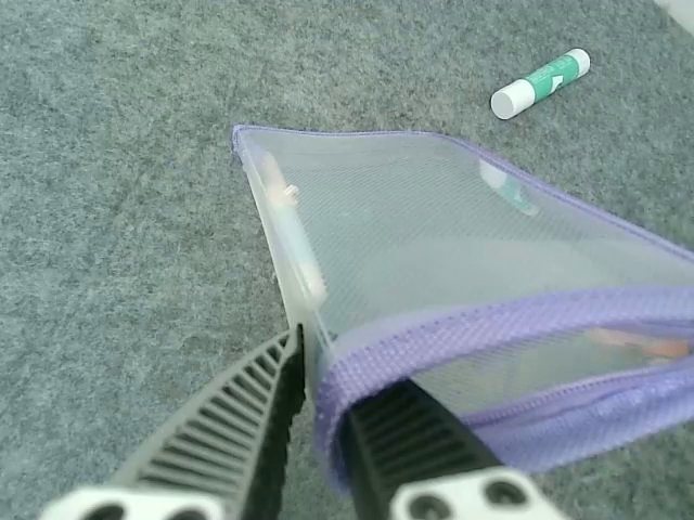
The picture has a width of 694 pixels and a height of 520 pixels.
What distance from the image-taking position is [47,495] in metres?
0.230

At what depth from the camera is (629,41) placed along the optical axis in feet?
1.329

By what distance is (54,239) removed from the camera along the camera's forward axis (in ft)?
0.812

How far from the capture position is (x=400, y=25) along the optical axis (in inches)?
13.17

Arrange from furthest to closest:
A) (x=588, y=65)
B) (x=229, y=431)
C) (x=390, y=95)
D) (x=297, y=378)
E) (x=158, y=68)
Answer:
(x=588, y=65)
(x=390, y=95)
(x=158, y=68)
(x=297, y=378)
(x=229, y=431)

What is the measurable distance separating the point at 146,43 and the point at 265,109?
7.3 centimetres

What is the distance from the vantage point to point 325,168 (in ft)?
0.843

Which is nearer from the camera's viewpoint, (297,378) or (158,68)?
(297,378)

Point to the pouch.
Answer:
(433, 248)

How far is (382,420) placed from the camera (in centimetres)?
9.8

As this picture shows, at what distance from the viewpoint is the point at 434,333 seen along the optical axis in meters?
0.102

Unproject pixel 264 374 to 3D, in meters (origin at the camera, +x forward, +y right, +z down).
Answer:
(0.113, -0.019, 0.026)

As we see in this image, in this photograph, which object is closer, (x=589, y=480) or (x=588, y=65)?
(x=589, y=480)

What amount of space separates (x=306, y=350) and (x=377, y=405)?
0.118 feet

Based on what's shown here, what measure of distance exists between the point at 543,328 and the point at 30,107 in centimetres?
26.9

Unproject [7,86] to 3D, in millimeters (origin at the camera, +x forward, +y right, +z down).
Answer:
(250, -173, -90)

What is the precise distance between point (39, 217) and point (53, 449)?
0.113m

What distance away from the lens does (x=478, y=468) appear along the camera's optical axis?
83 millimetres
